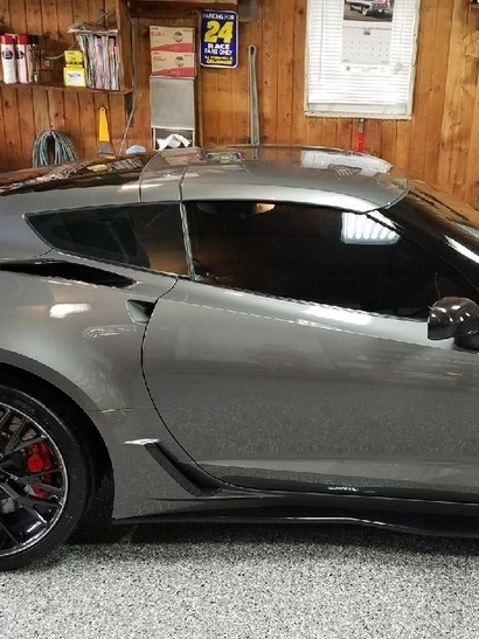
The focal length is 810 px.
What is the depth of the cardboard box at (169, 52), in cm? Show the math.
Edge pixels: (172, 26), (172, 77)
True size: about 31.1 cm
Size in the image = 77 - 26 = 51 px
Depth = focal length * true size / size in the image = 810 * 31.1 / 51 = 493.9 cm
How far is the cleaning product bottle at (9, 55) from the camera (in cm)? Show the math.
Edge pixels: (7, 33), (9, 84)
True size: about 29.4 cm
Size in the image = sqrt((9 - 7)^2 + (84 - 33)^2) = 51 px
Depth = focal length * true size / size in the image = 810 * 29.4 / 51 = 466.9 cm
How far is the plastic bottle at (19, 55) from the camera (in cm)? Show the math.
Edge pixels: (19, 34), (21, 82)
True size: about 27.8 cm
Size in the image = sqrt((21 - 19)^2 + (82 - 34)^2) = 48 px
Depth = focal length * true size / size in the image = 810 * 27.8 / 48 = 469.1 cm
